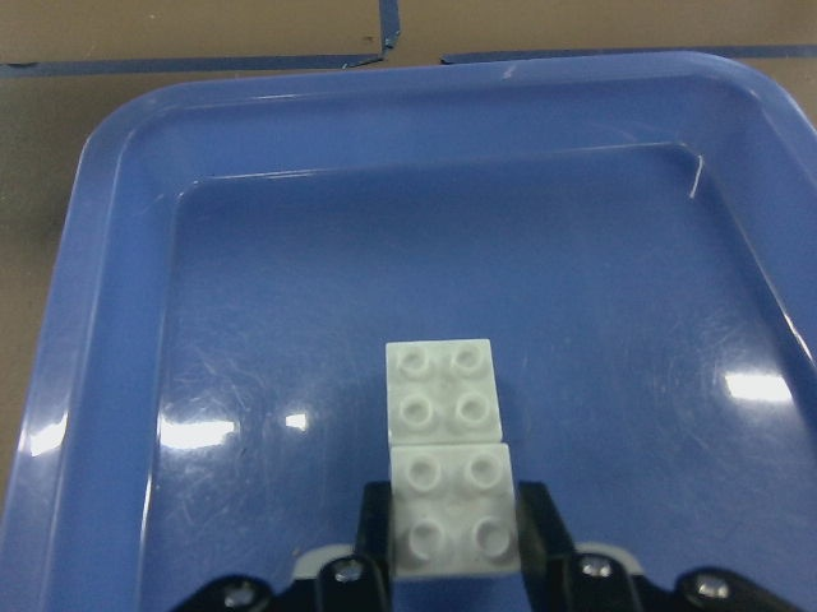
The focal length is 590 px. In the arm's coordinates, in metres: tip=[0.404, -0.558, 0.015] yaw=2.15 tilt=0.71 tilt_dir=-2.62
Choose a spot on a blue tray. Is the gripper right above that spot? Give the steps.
Blue tray: pixel (115, 254)
Spot straight below the gripper: (454, 519)
Gap right in the image ≈ -0.108 m
Gap up in the image ≈ 0.082 m
Image right, in the arm's axes = (cos(yaw), sin(yaw)) = (cos(2.15), sin(2.15)) = (-0.547, 0.837)
Image up, in the arm's axes = (-sin(yaw), cos(yaw)) = (-0.837, -0.547)
Move = gap right · image right + gap up · image up = -0.108 · (-0.547, 0.837) + 0.082 · (-0.837, -0.547) = (-0.010, -0.135) m
New position = tip + move = (0.404, -0.558) + (-0.010, -0.135) = (0.394, -0.693) m
Length of the move = √((-0.010)² + (-0.135)²) = 0.135 m
Lined up (within 0.02 m)? 0.135 ≥ 0.02, so no
